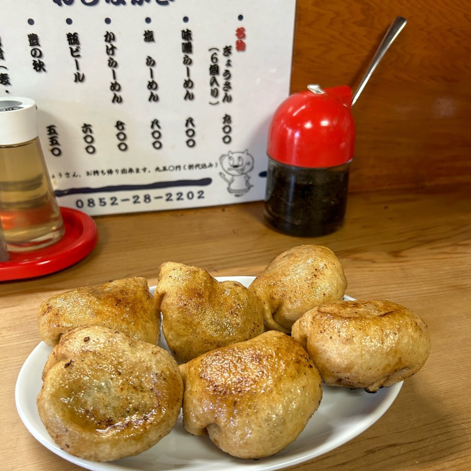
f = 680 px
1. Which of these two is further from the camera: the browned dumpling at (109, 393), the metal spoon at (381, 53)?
the metal spoon
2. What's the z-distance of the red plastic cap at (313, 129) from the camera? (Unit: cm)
50 cm
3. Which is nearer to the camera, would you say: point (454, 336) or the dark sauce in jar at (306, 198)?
point (454, 336)
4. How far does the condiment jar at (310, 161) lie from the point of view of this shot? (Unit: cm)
51 cm
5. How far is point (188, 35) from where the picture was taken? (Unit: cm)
51 cm
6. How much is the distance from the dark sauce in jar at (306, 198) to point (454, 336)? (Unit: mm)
153 mm
